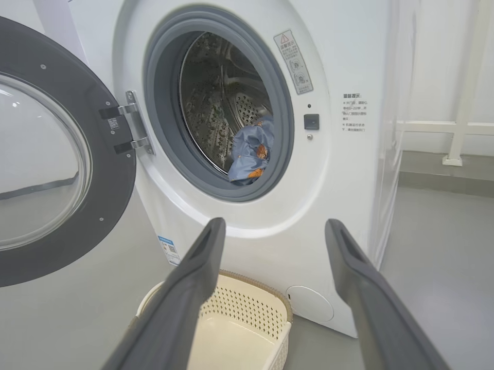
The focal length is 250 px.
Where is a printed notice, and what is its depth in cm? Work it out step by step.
Location: (285, 40)
Edges: (282, 33), (307, 92)
Span in the image = √((307 − 282)² + (92 − 33)²) = 64 px
Physical span ≈ 8.0 cm
Depth = focal length × physical span / span in the image = 250 × 8.0 / 64 = 31.2 cm
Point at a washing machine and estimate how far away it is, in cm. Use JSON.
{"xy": [111, 124], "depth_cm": 50.9}
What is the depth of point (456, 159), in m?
1.04
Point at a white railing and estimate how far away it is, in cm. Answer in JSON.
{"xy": [461, 127], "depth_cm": 98.4}
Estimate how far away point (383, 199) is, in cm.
42.8
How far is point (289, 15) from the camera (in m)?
0.31
